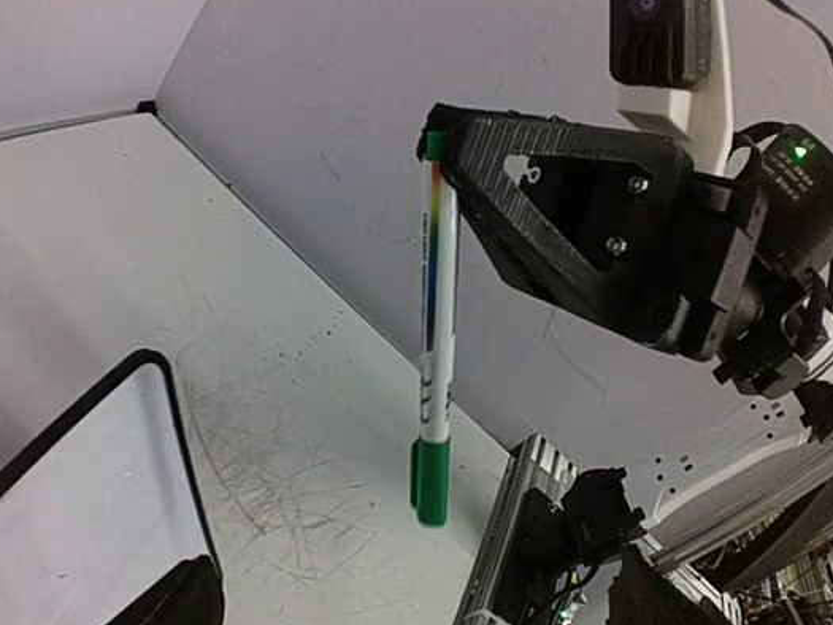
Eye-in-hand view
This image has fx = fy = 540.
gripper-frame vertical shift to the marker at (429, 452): down 3.2 centimeters
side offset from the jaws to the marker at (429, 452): right 0.3 centimeters
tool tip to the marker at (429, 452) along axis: 8.0 centimeters
